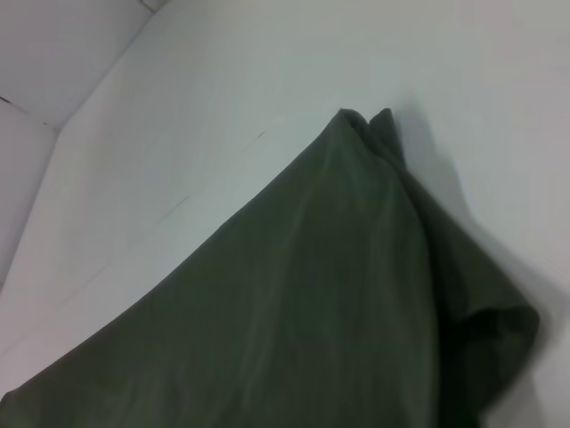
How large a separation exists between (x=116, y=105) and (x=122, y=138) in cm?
15.2

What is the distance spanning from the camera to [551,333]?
0.212 meters

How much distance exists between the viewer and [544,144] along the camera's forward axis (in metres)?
0.252

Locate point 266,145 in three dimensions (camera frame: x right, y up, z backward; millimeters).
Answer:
(-20, 60, -458)

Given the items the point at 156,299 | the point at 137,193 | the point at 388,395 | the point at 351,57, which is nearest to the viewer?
the point at 388,395

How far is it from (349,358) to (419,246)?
0.066m

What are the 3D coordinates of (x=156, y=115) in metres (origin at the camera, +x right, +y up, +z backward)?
(-0.184, 0.139, -0.744)

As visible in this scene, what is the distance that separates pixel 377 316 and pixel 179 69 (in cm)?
58.6

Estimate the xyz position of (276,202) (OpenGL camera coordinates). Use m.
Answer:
(-0.010, 0.010, -0.400)

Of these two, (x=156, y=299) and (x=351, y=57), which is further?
(x=156, y=299)

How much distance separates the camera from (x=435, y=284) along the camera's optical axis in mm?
257

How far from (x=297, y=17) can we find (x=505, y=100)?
30.2 cm

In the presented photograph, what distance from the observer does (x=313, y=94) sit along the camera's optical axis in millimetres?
436

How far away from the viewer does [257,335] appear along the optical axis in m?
0.342

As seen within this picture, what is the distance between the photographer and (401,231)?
28.4 centimetres

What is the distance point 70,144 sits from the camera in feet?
3.576

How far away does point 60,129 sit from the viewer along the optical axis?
4.048 ft

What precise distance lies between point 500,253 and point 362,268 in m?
0.076

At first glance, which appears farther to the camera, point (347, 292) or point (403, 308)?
point (347, 292)

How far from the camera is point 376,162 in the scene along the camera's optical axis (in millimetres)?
327

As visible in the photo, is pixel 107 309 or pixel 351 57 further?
pixel 107 309

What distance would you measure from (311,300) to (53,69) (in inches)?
39.44

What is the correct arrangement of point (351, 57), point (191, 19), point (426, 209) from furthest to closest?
point (191, 19), point (351, 57), point (426, 209)
